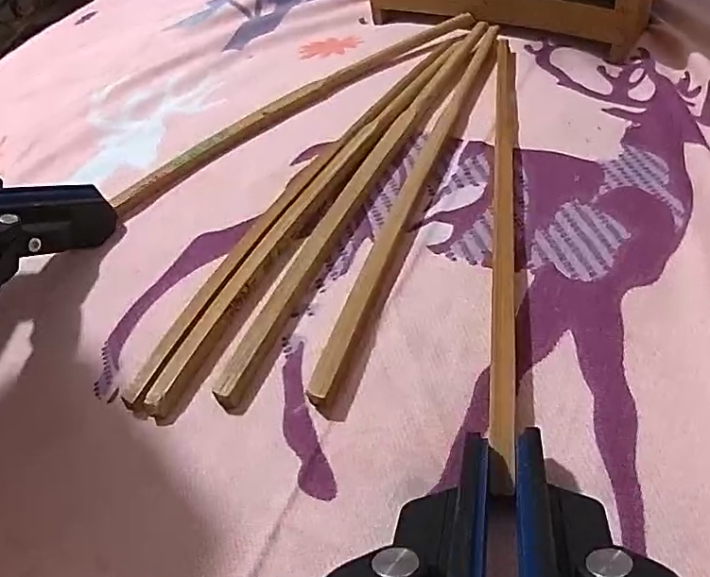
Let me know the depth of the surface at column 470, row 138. Approx. 7.9in.
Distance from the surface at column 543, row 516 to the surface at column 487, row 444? Approx. 1.1in.
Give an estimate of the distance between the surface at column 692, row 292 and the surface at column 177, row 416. Approx. 5.6in.
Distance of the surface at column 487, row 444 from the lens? Approx. 4.4in.
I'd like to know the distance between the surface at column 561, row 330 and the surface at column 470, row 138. Approx. 3.6in.
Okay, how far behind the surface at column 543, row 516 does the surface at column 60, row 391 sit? Approx. 3.2in.
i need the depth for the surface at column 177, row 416 Approx. 5.9in.
